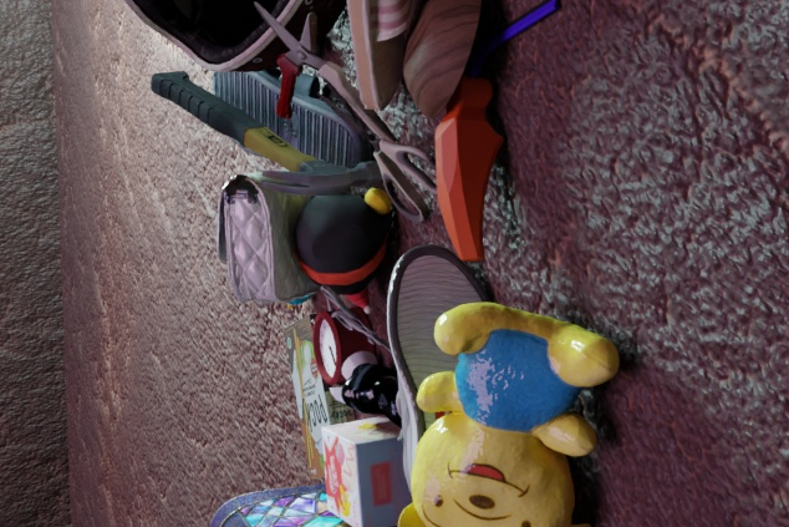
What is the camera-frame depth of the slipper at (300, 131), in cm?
127.3
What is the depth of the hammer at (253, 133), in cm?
121.4
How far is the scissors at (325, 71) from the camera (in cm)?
110.3
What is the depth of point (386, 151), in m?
1.07
